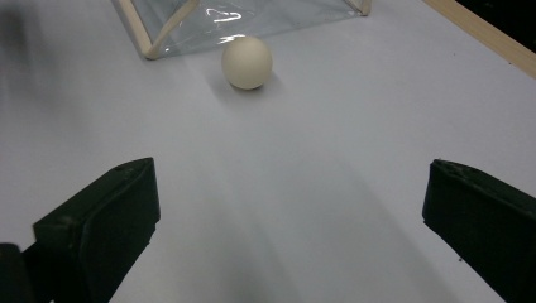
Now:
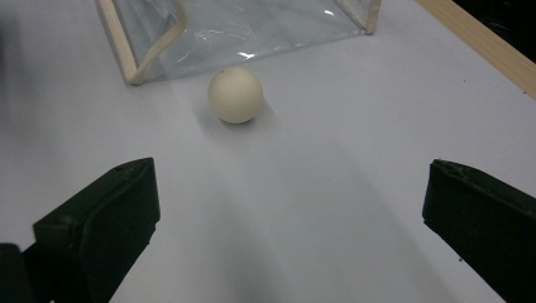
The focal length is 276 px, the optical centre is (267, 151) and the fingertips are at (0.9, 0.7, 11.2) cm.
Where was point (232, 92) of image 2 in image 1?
[245, 57]
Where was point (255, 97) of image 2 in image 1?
[265, 64]
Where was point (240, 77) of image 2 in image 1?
[252, 44]
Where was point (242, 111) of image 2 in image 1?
[252, 78]
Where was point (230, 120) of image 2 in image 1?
[242, 86]
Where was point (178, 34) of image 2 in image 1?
[193, 7]
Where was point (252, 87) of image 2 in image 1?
[262, 53]
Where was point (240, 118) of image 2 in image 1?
[251, 83]
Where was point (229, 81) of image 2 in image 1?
[242, 47]
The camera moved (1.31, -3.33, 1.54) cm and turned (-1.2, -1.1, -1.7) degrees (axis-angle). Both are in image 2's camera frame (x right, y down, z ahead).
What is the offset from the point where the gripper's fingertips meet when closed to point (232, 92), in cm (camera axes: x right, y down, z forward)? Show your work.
In image 1: (245, 57)
Lens distortion: small
Without the rotation = (245, 57) rotated by (1.2, 1.1, 1.7) degrees = (253, 50)
Shift in y = 50 − 92 = -42 px
Pixels from centre = 50 − 151 = -101 px
Depth = (focal length × move down − pixels from centre × move ahead) / shift = (276 × (-3.33) − (-101) × 1.54) / (-42) = (-919.08 − (-155.54)) / (-42) = -763.54 / (-42) = 18.2 cm
Right of the camera = (x − centre x) × depth / focal length = (232 − 267) × 18.2 / 276 = -2.3 cm
Down from the camera = (y − centre y) × depth / focal length = (92 − 151) × 18.2 / 276 = -3.9 cm
Offset = (right, down, depth) − fingertips = (-2.3, -3.9, 18.2) − (0.9, 0.7, 11.2) = (-3.2, -4.6, 7.0) cm
If I closed now, would that point be between the fingertips? no
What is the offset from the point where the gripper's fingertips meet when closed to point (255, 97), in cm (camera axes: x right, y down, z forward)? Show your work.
In image 1: (265, 64)
Lens distortion: small
Without the rotation = (265, 64) rotated by (1.2, 1.1, 1.7) degrees = (273, 58)
Shift in y = 58 − 97 = -39 px
Pixels from centre = 58 − 151 = -93 px
Depth = (focal length × move down − pixels from centre × move ahead) / shift = (276 × (-3.33) − (-93) × 1.54) / (-39) = (-919.08 − (-143.22)) / (-39) = -775.86 / (-39) = 19.9 cm
Right of the camera = (x − centre x) × depth / focal length = (255 − 267) × 19.9 / 276 = -0.9 cm
Down from the camera = (y − centre y) × depth / focal length = (97 − 151) × 19.9 / 276 = -3.9 cm
Offset = (right, down, depth) − fingertips = (-0.9, -3.9, 19.9) − (0.9, 0.7, 11.2) = (-1.8, -4.6, 8.7) cm
If I closed now, would that point be between the fingertips? no
